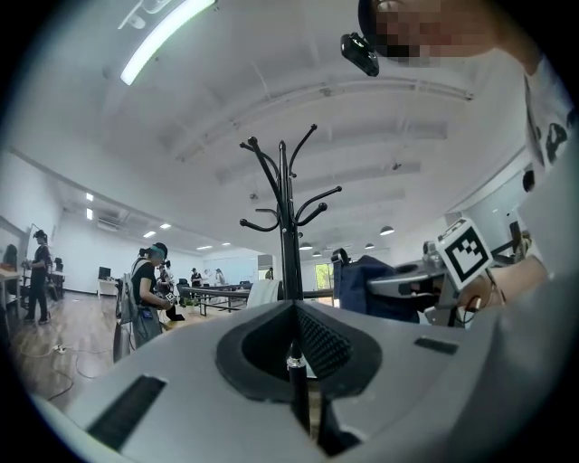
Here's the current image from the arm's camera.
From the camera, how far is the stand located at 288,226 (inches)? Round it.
Maybe 15 in.
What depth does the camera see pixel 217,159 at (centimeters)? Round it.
It's 250 cm away.
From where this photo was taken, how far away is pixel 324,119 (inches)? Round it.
76 in.
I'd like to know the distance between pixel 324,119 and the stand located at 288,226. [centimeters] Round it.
Roughly 253 cm.
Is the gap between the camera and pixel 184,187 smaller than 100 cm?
no
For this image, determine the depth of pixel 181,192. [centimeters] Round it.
Depth: 226 cm.
